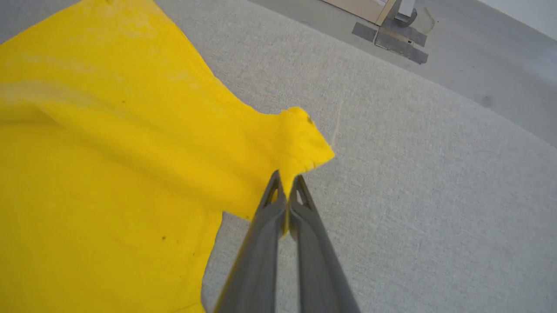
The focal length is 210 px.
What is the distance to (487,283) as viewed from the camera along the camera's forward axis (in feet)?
0.625

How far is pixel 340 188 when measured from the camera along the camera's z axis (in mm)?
198

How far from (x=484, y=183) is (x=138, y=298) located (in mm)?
339

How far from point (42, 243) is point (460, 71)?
100.9 centimetres

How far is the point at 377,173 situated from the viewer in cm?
20.6

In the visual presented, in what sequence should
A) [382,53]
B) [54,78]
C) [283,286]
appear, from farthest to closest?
1. [382,53]
2. [54,78]
3. [283,286]

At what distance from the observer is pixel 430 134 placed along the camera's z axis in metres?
0.224

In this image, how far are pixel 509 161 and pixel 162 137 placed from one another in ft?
1.178

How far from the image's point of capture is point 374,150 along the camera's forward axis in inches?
8.34

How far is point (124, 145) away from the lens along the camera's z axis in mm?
181

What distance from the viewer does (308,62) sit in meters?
0.235

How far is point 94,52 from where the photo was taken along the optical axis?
20.9cm

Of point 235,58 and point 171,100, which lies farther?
point 235,58

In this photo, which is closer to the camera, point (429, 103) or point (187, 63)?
point (187, 63)

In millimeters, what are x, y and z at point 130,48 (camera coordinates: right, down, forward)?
(-152, -109, 214)

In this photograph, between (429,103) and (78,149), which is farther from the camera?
(429,103)

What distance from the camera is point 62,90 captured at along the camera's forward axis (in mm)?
193

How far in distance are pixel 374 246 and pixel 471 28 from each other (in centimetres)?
93.9

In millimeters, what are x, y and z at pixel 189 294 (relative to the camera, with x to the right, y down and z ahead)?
(-71, 112, 168)

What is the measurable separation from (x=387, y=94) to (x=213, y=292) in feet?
0.839

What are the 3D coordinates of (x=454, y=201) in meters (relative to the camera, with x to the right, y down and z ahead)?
(0.173, 0.045, 0.206)

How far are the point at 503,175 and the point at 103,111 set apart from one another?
0.404 m

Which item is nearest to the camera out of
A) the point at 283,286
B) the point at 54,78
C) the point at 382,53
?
the point at 283,286
